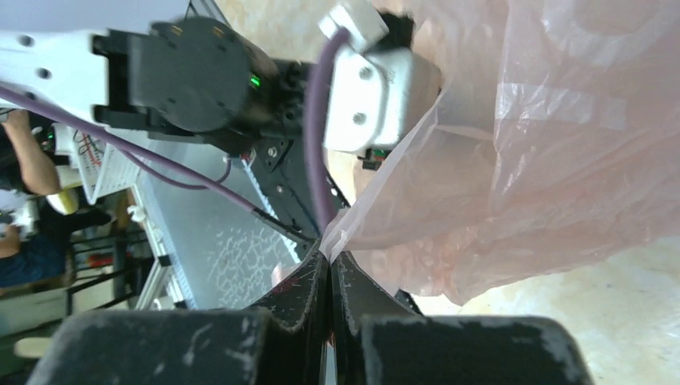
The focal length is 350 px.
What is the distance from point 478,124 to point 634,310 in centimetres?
17.2

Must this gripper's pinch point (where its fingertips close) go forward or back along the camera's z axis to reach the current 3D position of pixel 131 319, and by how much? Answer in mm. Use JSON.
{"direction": "back", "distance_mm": 116}

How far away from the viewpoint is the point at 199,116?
0.171m

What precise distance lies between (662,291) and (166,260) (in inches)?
33.31

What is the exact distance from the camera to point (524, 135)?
242mm

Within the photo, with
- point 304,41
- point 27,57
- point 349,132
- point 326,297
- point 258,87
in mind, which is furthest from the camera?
point 304,41

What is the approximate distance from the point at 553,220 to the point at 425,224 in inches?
4.31

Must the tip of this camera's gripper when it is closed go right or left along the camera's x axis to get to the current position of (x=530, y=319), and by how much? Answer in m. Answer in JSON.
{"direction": "right", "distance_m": 0.022}

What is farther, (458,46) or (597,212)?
(458,46)

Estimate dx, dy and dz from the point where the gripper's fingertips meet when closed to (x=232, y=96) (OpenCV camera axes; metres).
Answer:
(-0.048, -0.068, 0.018)

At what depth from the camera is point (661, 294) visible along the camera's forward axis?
0.233 metres

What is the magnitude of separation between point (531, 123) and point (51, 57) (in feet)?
1.067

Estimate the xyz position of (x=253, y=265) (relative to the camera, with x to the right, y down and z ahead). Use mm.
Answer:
(-141, 114, 564)

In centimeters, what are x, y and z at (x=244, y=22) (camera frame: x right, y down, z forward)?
(-15.0, -27.1, 54.4)

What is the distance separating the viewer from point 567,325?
0.895 ft

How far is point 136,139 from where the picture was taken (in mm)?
811

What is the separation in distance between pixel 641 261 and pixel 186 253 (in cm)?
74.1

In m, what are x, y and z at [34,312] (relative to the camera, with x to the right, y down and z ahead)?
(-2.819, 1.081, 3.155)

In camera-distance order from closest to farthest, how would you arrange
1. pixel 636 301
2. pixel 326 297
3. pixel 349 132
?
pixel 326 297 → pixel 349 132 → pixel 636 301

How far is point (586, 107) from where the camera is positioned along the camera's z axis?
0.231 m

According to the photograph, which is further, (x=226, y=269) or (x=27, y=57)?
(x=226, y=269)

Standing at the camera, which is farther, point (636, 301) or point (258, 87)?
point (636, 301)

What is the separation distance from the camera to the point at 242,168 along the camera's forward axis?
56.8 centimetres

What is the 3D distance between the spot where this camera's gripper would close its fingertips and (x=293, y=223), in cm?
34.5

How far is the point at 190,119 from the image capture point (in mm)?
171

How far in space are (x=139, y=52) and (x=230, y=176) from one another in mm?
436

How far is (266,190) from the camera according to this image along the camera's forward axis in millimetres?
524
